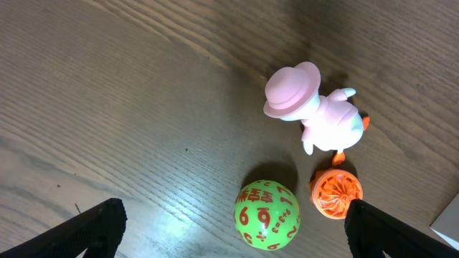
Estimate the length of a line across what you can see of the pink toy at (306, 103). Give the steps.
Real span ≈ 10.3 cm
Endpoints: (272, 77), (357, 141)
Span in the image = sqrt((357 - 272)^2 + (141 - 77)^2) = 106 px
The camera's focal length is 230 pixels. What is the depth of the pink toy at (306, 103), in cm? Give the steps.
Distance = focal length * real span / span in the image = 230 * 10.3 / 106 = 22.3 cm
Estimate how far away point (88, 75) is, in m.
0.272
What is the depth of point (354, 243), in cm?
9.1
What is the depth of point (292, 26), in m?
0.266
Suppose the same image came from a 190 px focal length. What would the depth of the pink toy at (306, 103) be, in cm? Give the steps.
Distance = focal length * real span / span in the image = 190 * 10.3 / 106 = 18.5 cm
